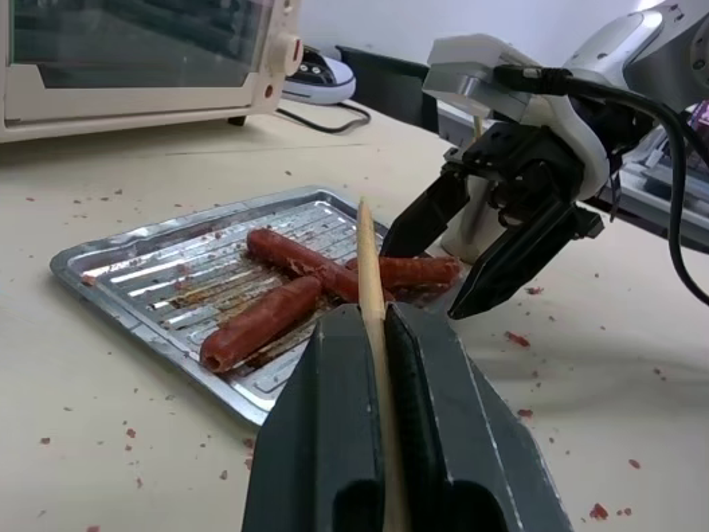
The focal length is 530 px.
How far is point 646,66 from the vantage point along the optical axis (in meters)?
0.29

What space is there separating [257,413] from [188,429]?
0.085 feet

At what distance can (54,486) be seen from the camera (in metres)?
0.16

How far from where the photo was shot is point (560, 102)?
0.27 metres

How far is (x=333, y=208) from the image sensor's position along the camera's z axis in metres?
0.42

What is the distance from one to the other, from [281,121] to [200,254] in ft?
1.36

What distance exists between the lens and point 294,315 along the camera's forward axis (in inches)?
10.22

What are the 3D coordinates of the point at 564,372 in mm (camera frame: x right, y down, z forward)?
(120, 62, 307)

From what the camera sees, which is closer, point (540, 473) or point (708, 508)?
point (540, 473)

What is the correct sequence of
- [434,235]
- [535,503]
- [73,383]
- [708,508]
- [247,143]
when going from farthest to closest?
[247,143] → [434,235] → [708,508] → [73,383] → [535,503]

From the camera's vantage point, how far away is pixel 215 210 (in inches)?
13.32

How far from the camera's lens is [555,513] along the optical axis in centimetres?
5.8

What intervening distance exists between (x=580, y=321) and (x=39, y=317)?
33.9 cm

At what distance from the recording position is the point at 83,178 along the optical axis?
35.4 centimetres

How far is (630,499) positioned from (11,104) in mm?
393

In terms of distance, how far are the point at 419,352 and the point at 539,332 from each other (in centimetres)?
28.8

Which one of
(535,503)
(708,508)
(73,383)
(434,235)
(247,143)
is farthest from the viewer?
(247,143)

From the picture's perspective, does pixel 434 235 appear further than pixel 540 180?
Yes

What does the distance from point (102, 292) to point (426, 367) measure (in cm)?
20.7

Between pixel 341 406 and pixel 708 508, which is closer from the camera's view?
pixel 341 406

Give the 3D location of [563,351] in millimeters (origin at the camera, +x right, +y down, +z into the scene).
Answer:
(128, 53, 330)

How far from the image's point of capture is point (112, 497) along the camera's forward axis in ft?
0.53

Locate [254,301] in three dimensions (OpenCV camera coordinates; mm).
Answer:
(-53, 19, 276)
